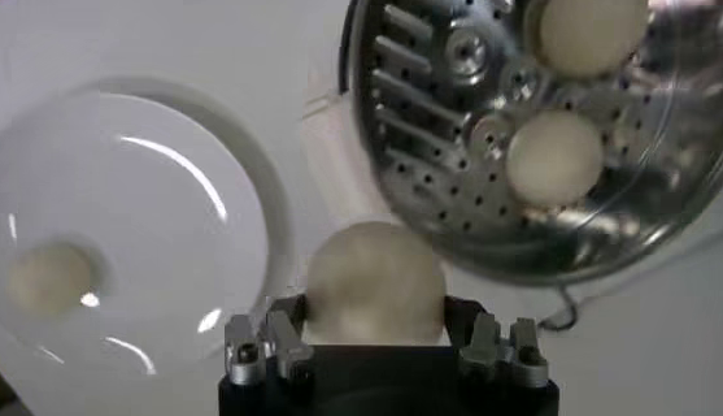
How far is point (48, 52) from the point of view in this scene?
423 mm

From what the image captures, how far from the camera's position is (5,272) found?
46.3cm

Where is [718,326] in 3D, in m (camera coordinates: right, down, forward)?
(0.510, 0.169, 0.613)

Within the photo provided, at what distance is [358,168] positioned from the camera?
287mm

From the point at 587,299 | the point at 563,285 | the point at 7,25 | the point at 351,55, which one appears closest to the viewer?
the point at 351,55

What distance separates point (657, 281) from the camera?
1.902 ft

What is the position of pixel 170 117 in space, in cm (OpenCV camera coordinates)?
(-19.8, -9.3, 43.4)

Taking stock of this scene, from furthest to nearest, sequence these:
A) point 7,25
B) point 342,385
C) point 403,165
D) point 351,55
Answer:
point 7,25 > point 403,165 > point 351,55 > point 342,385

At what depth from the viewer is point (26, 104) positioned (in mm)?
431

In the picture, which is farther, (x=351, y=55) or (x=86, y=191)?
(x=86, y=191)

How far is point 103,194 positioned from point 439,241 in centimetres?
36.4

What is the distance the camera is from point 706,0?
32.1cm

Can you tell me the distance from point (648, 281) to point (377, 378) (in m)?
0.58

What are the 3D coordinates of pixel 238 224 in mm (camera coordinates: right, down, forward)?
(-139, 18, 477)

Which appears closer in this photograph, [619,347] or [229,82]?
[229,82]

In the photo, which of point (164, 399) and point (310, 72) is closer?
point (310, 72)

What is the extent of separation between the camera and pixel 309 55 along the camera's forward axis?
0.46 m

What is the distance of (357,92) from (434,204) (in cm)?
13.6

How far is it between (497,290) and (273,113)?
14.00 inches

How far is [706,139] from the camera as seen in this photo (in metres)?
0.32

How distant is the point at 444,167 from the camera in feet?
1.16

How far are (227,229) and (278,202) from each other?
0.212 ft

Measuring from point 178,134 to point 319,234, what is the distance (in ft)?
0.62
